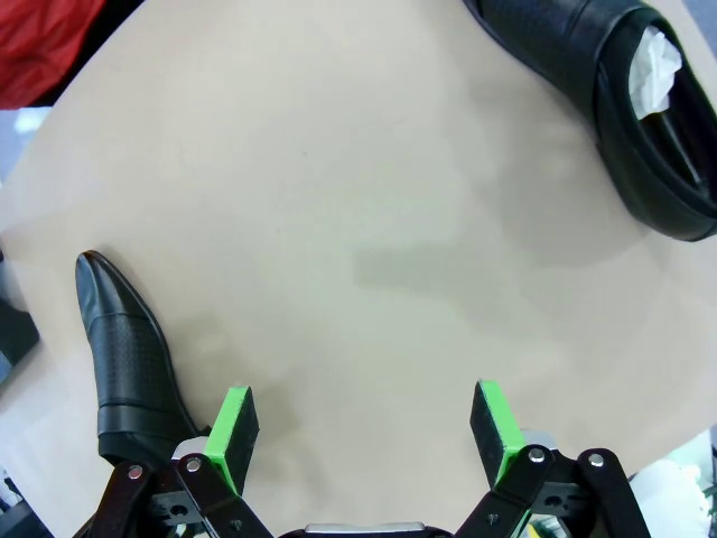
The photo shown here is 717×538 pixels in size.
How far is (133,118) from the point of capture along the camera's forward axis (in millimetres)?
298

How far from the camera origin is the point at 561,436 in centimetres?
28.3

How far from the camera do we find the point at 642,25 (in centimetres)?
13.0

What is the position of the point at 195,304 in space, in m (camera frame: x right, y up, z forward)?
(-0.138, -0.023, 0.323)

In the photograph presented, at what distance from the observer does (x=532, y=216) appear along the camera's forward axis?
0.834ft

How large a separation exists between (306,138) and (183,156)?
0.351 ft

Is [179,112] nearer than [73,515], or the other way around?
[179,112]

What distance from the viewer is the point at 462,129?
25.1cm

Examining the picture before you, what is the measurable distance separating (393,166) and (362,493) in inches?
11.03

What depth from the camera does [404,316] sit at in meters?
0.288

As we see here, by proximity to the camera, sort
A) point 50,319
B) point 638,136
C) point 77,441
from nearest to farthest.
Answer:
point 638,136
point 50,319
point 77,441

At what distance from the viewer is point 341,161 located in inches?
10.75

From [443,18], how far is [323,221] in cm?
16.9

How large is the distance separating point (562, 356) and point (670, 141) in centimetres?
16.9

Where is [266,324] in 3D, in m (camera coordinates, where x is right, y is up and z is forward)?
(-0.073, -0.037, 0.313)

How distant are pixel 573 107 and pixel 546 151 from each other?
3.9 centimetres

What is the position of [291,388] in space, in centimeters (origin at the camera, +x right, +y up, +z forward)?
(-5.5, -9.1, 32.1)

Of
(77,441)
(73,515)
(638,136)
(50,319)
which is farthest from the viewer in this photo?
(73,515)

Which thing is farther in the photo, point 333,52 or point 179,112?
point 179,112

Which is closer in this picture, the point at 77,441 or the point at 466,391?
the point at 466,391

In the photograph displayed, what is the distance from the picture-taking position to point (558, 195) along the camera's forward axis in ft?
0.811

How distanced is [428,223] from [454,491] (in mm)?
231

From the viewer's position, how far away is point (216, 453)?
96mm
